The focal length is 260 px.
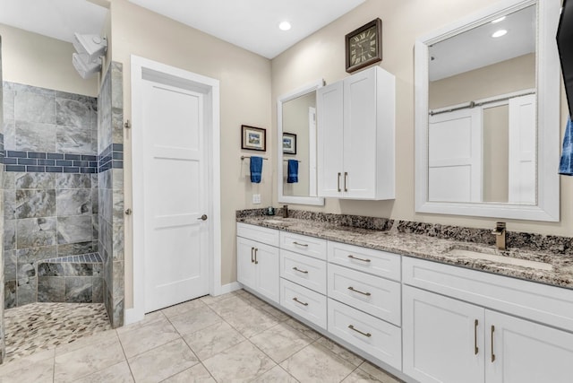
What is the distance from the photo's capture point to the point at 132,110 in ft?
7.91

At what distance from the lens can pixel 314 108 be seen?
9.59 feet

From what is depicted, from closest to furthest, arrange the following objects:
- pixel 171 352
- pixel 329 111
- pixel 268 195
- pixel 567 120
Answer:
pixel 567 120 → pixel 171 352 → pixel 329 111 → pixel 268 195

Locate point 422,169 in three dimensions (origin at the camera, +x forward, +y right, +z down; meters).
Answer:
(2.05, 1.05, -0.17)

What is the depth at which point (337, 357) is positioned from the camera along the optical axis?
1.93 meters

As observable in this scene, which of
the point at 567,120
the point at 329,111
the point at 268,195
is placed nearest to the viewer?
the point at 567,120

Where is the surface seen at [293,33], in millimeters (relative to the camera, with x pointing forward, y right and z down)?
(2926, 74, -1742)

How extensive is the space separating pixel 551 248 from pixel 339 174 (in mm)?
1407

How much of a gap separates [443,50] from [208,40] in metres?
2.34

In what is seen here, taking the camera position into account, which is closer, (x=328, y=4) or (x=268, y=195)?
(x=328, y=4)

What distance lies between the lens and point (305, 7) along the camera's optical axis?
2.51 meters

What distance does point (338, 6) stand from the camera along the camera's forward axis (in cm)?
249

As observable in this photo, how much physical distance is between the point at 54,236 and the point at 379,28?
4057 millimetres

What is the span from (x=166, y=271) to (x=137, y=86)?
1825 millimetres

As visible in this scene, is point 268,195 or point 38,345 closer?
point 38,345

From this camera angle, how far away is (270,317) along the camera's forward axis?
2.53 metres

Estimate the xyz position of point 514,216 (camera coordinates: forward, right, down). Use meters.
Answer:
(1.64, 1.41, 0.16)

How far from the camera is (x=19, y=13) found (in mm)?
2645

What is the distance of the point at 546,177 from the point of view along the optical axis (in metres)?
1.53

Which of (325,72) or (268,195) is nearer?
(325,72)

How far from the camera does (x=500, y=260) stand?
1.54 m

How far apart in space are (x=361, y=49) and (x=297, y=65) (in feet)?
2.93

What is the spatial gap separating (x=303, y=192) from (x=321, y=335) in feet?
4.82
